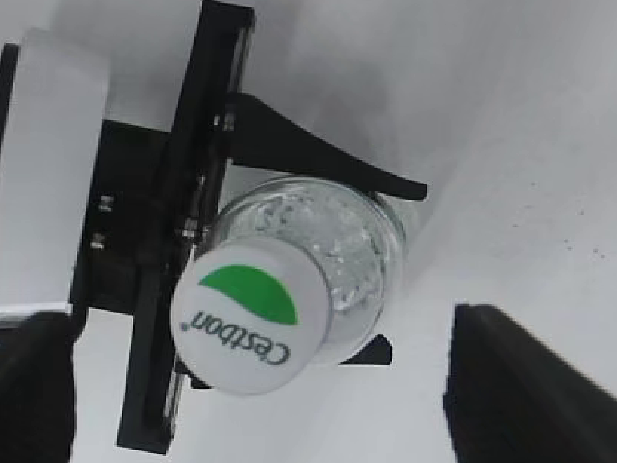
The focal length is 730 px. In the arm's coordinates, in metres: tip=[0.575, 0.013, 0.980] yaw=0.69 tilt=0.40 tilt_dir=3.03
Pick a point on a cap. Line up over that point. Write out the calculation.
Cap: pixel (252, 306)
Where the gripper would land: (297, 320)
Error right in the picture ≈ -0.008 m
Error up in the picture ≈ 0.003 m
Picture right, in the arm's axes = (cos(yaw), sin(yaw)) = (cos(0.69), sin(0.69)) = (0.771, 0.637)
Picture up, in the arm's axes = (-sin(yaw), cos(yaw)) = (-0.637, 0.771)
Move = error right × picture right + error up × picture up = -0.008 × (0.771, 0.637) + 0.003 × (-0.637, 0.771) = (-0.008, -0.003) m
New position = tip + move = (0.575, 0.013) + (-0.008, -0.003) = (0.567, 0.010) m
Length of the move = √((-0.008)² + (-0.003)²) = 0.009 m
Lined up already (within 0.02 m)? 0.009 < 0.02, so yes
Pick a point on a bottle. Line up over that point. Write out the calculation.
Bottle: pixel (294, 279)
Where the gripper would land: (297, 320)
Error right in the picture ≈ -0.001 m
Error up in the picture ≈ 0.008 m
Picture right, in the arm's axes = (cos(yaw), sin(yaw)) = (cos(0.69), sin(0.69)) = (0.771, 0.637)
Picture up, in the arm's axes = (-sin(yaw), cos(yaw)) = (-0.637, 0.771)
Move = error right × picture right + error up × picture up = -0.001 × (0.771, 0.637) + 0.008 × (-0.637, 0.771) = (-0.006, 0.006) m
New position = tip + move = (0.575, 0.013) + (-0.006, 0.006) = (0.569, 0.019) m
Length of the move = √((-0.006)² + 0.006²) = 0.008 m
Lined up already (within 0.02 m)? 0.008 < 0.02, so yes
